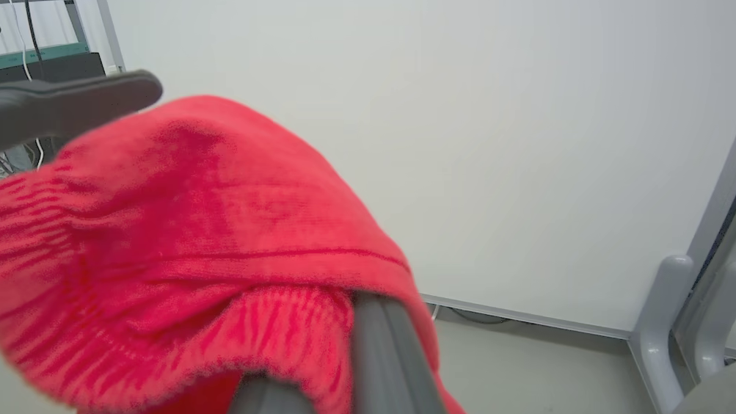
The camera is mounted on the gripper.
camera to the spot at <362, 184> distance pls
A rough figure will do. 62 cm
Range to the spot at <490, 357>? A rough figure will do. 68 cm
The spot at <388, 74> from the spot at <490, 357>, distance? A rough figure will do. 53 cm
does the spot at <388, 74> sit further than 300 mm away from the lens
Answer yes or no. yes
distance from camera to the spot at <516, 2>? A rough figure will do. 44 cm
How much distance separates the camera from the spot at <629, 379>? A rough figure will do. 64 cm
